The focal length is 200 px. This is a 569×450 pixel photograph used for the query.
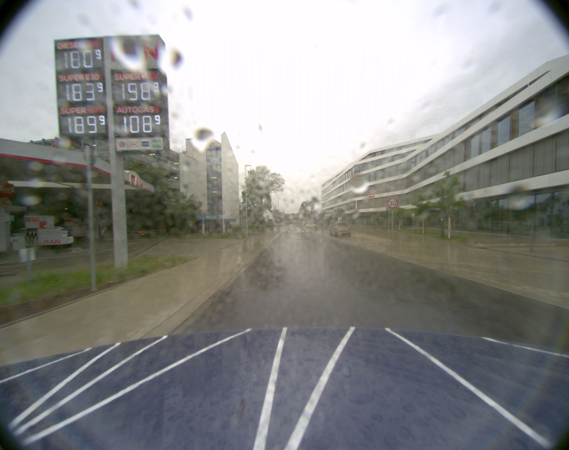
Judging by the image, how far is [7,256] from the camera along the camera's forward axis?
10863 millimetres

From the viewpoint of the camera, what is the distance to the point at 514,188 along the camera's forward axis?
65.1 feet

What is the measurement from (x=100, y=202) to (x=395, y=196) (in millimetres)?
61713

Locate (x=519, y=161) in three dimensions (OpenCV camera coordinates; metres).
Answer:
(23.16, -6.47, 19.76)

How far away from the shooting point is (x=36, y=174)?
11.4m

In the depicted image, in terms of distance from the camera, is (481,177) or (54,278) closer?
(54,278)

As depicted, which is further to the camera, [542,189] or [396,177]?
[396,177]

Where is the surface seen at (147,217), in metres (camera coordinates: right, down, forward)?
(-16.82, -1.19, 24.29)

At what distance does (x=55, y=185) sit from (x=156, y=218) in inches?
371

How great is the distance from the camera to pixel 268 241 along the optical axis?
19.4 metres

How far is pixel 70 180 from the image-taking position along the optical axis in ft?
43.2

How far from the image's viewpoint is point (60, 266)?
335 inches

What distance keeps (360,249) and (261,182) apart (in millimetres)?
36197

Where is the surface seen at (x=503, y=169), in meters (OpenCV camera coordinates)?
(23.66, -6.24, 21.74)

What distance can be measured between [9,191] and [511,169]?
40.3 metres

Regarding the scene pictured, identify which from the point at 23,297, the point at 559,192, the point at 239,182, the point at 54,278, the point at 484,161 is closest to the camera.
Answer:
the point at 23,297

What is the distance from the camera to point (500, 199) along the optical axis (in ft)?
74.1

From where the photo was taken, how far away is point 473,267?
714 cm

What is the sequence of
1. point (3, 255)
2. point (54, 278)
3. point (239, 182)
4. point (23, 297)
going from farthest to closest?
1. point (239, 182)
2. point (3, 255)
3. point (54, 278)
4. point (23, 297)

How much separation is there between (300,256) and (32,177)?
16674 mm

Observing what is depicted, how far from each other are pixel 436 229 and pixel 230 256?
42607 mm

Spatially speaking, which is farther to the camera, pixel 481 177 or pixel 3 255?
pixel 481 177

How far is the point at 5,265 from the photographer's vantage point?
9002 millimetres
